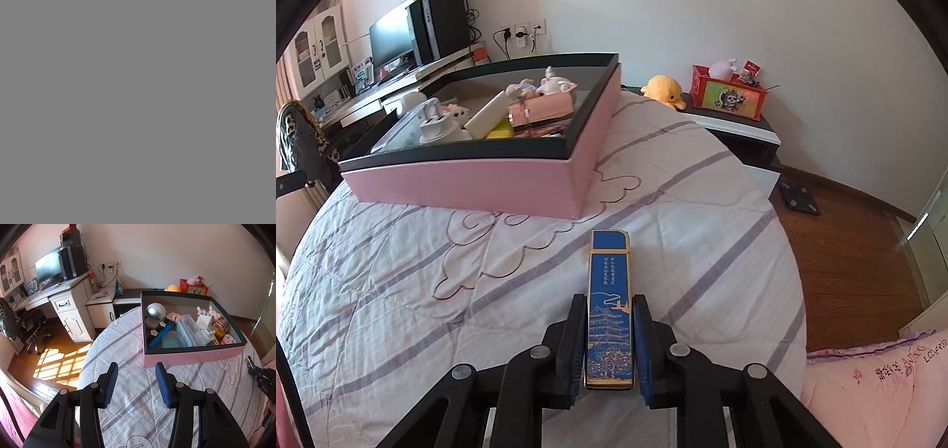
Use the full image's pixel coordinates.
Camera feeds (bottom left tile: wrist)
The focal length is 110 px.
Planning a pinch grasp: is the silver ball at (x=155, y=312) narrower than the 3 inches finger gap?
Yes
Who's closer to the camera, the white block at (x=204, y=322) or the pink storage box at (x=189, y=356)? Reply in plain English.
The white block at (x=204, y=322) and the pink storage box at (x=189, y=356) differ in depth, and the closer of them is the pink storage box.
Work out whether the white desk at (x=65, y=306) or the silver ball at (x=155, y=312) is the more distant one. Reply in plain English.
Between the white desk at (x=65, y=306) and the silver ball at (x=155, y=312), the one lying at greater depth is the white desk.
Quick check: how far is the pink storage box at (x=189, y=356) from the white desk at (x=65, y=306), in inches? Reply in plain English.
From the pink storage box at (x=189, y=356) to the white desk at (x=65, y=306) it is 42.0 inches.
